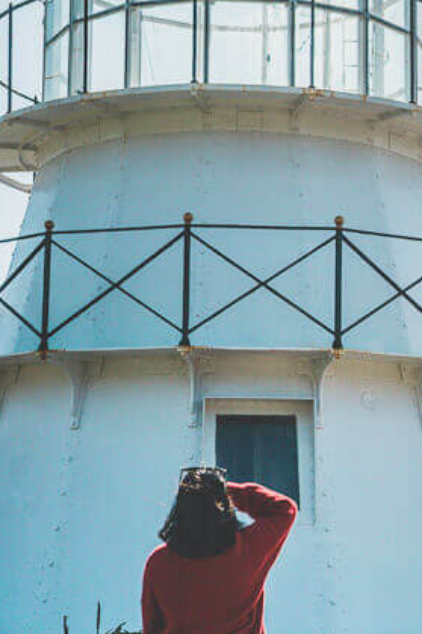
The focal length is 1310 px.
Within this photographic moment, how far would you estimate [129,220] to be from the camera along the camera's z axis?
1445 centimetres

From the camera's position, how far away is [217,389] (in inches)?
529

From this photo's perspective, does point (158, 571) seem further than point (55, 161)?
No

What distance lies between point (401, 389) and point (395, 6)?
4.54 metres

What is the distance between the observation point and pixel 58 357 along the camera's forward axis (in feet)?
44.4

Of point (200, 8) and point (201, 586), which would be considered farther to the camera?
point (200, 8)

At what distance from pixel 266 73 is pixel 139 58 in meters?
1.44

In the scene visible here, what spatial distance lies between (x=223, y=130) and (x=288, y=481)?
13.1ft

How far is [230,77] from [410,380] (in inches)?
153

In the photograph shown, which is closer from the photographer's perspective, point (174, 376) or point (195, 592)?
point (195, 592)

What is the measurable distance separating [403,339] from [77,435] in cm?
360

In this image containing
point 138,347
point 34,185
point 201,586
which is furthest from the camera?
point 34,185

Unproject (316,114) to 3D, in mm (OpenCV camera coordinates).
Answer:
(1178, -2253, 14579)

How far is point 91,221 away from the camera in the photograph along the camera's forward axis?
48.4ft

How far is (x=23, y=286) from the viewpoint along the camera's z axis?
15407 millimetres

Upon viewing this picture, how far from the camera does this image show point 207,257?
14.1 meters

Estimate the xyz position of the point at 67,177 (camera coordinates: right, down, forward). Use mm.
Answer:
(-1652, -1609, 15379)

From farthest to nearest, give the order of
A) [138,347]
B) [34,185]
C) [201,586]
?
[34,185] > [138,347] > [201,586]

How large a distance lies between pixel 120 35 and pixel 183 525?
9.22m

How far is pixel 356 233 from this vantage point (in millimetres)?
13713

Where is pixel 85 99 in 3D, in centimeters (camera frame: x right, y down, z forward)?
(-133, -233, 1420)

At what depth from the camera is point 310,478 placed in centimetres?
1320

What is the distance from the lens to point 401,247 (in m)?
14.7
